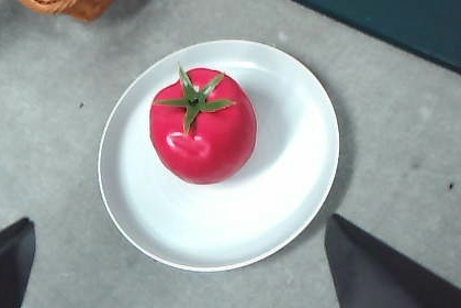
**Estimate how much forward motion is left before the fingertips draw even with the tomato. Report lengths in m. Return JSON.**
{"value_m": 0.203}

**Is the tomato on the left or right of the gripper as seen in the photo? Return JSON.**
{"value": "right"}

